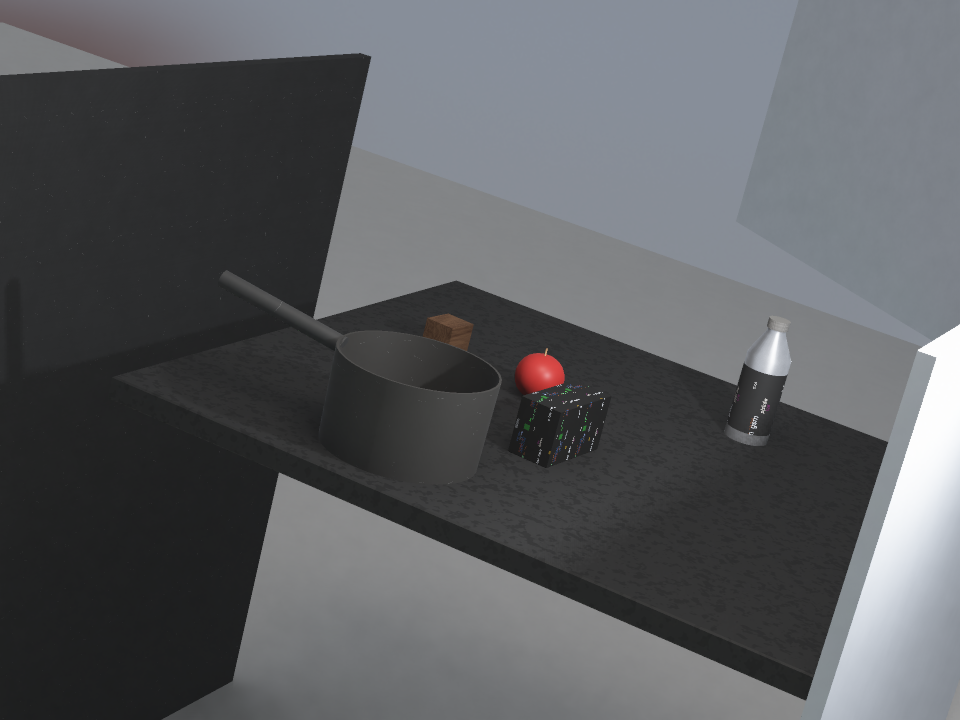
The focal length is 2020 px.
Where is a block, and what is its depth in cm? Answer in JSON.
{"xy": [449, 330], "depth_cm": 279.1}
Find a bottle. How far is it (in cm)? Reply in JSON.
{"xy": [760, 386], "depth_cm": 273.1}
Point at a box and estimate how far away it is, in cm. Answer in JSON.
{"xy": [559, 423], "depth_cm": 246.0}
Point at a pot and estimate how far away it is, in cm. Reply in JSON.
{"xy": [390, 410], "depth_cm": 229.5}
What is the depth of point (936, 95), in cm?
724.5
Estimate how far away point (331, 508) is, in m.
4.399
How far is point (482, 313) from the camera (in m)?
3.058
